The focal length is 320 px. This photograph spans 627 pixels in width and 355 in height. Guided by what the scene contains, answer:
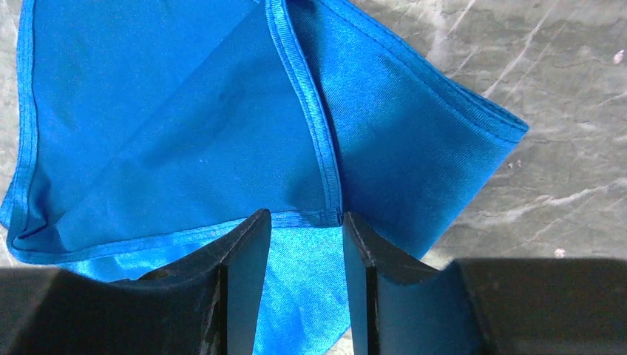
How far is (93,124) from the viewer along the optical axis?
189mm

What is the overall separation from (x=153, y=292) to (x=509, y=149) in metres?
0.117

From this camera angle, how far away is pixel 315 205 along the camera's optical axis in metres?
0.154

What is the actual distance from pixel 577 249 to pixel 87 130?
0.259 meters

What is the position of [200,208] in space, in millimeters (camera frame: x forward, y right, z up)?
(182, -68, -19)

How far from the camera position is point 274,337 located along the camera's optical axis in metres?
0.195

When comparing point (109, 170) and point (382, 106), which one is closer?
point (382, 106)

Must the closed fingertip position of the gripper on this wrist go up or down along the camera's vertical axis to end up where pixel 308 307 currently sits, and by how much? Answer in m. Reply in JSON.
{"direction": "down", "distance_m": 0.055}

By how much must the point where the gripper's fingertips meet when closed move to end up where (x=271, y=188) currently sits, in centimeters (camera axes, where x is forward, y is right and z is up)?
(1.2, -1.8, 1.3)

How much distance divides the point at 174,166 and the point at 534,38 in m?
0.173

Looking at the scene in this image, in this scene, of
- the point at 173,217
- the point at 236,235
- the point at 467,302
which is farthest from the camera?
the point at 173,217

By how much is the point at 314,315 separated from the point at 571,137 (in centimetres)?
14.7

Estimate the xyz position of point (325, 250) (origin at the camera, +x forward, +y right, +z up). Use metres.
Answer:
(0.163, 0.003, -0.038)

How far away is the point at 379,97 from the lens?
126 millimetres

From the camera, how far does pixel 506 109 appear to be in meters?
0.119

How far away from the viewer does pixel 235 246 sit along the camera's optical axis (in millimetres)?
97

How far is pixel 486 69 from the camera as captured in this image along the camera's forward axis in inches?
4.59

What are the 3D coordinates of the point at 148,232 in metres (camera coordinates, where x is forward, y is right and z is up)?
(0.200, -0.107, -0.035)

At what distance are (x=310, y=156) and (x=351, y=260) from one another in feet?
0.192

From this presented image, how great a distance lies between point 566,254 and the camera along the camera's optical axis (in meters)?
0.129

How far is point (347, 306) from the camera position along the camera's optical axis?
17.0cm

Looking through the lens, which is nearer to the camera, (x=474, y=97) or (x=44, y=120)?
(x=474, y=97)

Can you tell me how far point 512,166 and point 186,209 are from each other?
0.166 metres

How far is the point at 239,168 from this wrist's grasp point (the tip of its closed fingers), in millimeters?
44

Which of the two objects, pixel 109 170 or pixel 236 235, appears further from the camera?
pixel 109 170

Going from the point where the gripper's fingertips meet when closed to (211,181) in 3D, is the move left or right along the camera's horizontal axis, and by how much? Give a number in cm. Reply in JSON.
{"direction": "left", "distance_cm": 5.2}

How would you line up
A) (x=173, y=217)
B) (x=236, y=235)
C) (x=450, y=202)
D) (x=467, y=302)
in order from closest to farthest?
1. (x=467, y=302)
2. (x=236, y=235)
3. (x=450, y=202)
4. (x=173, y=217)
